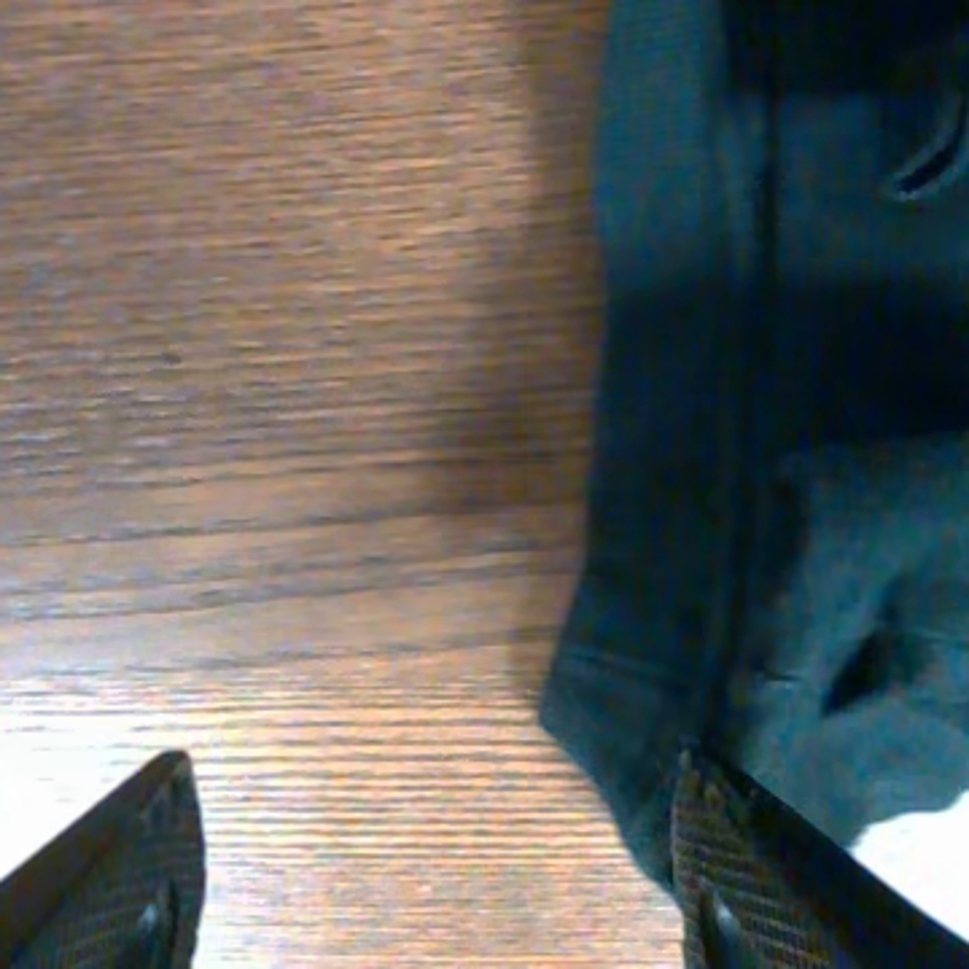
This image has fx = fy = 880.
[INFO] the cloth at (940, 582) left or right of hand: right
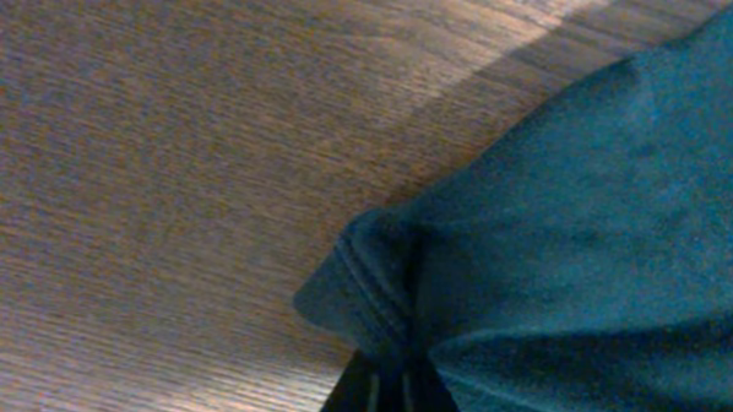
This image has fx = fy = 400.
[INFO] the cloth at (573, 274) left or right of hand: right
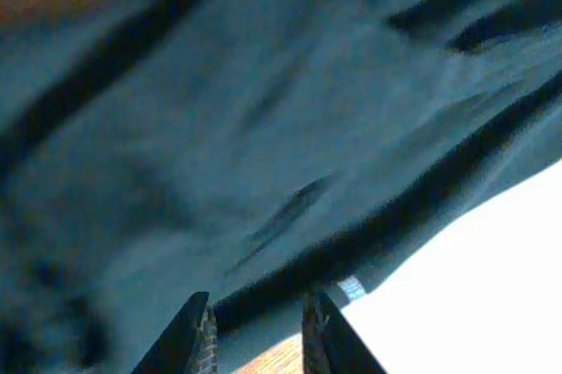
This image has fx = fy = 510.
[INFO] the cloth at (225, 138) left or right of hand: left
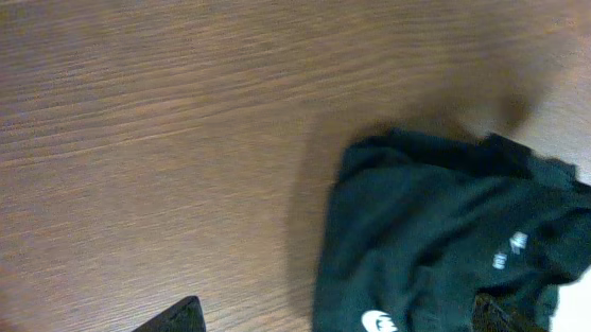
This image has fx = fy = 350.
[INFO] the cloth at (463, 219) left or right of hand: right
